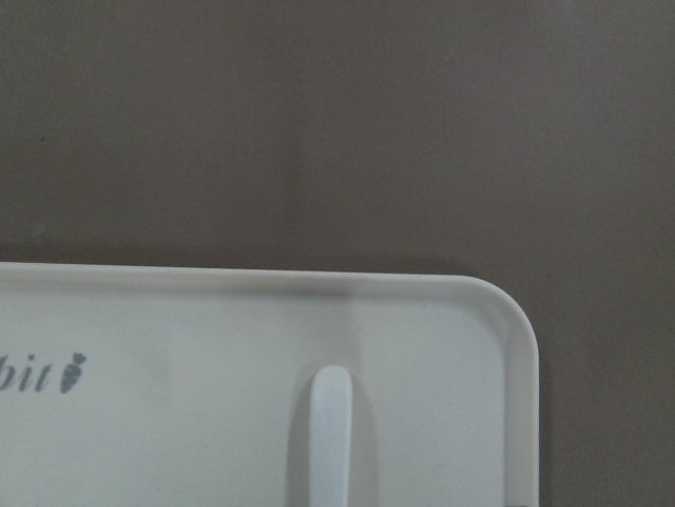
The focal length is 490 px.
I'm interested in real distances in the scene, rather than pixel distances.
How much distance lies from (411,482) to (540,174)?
0.15m

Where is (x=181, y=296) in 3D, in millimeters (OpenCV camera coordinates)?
(-67, 17, 210)

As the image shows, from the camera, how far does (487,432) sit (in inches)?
8.37

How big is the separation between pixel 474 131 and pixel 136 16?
160 millimetres

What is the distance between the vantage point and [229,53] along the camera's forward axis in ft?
0.72

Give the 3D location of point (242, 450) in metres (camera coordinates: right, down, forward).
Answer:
(-0.040, 0.082, 0.206)

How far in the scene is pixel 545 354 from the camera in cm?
21.8

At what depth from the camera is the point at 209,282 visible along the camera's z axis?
0.21 metres

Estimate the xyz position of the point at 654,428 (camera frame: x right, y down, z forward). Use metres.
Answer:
(0.141, 0.077, 0.218)

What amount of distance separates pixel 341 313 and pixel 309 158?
7.0 centimetres

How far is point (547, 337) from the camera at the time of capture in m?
0.22

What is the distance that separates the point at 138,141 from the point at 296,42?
83 millimetres

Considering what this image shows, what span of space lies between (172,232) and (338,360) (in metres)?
0.09

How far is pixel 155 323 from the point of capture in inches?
8.21

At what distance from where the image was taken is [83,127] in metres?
0.21

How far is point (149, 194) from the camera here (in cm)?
21.3

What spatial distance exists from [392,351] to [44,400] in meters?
0.15

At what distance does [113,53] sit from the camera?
0.22 meters
